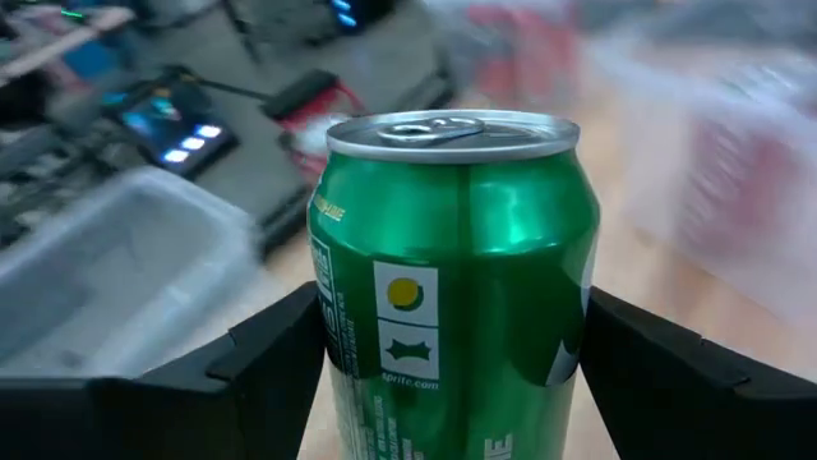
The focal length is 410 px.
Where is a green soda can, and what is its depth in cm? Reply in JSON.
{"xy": [453, 270], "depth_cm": 6.9}
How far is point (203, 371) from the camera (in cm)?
6.1
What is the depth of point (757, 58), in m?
0.462
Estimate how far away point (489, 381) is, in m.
0.078
